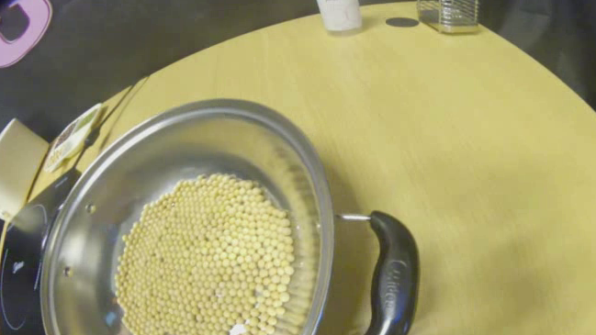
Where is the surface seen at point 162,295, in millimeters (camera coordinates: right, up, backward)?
(-123, -115, -213)

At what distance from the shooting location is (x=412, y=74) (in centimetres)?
32.3

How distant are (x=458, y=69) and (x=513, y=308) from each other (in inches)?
12.37

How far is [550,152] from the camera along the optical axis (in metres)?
0.208

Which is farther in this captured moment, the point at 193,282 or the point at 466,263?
the point at 193,282

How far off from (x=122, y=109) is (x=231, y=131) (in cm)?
41.9

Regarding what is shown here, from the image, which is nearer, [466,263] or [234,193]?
[466,263]

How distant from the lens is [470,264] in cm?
16.8

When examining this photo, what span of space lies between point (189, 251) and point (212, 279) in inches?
1.55

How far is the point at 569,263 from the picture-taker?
14.0 cm

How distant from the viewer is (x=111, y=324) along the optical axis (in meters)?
0.204

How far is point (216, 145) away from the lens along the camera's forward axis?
25.8cm

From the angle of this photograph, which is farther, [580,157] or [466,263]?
[580,157]

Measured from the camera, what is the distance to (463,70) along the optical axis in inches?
12.32

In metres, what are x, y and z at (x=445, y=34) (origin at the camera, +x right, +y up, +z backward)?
(0.213, 0.259, -0.384)

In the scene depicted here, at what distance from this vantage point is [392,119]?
0.278 meters

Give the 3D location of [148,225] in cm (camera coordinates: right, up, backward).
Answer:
(-15.3, -5.6, -26.6)

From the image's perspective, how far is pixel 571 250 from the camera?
146 millimetres

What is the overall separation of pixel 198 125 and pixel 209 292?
157 mm

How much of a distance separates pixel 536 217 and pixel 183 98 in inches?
18.82

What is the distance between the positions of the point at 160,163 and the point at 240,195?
0.322 ft
